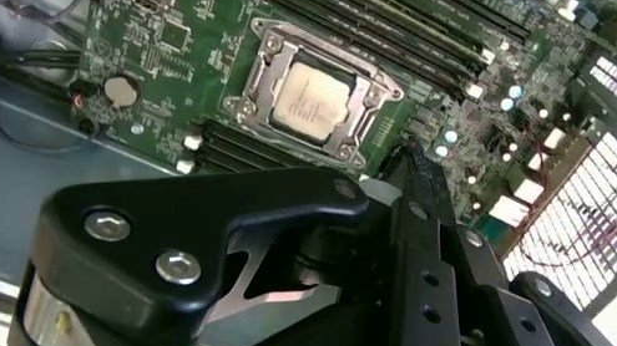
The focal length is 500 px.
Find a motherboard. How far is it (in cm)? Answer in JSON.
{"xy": [256, 40], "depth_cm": 30.6}
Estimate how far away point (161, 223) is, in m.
0.081
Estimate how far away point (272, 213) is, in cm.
9.7
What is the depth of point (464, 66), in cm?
30.7
